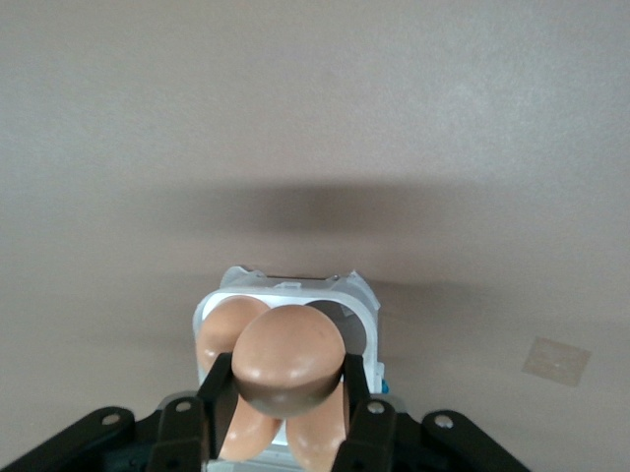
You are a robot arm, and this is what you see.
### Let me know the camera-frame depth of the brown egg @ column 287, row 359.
5.4 in.

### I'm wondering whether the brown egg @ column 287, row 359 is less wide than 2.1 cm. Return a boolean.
False

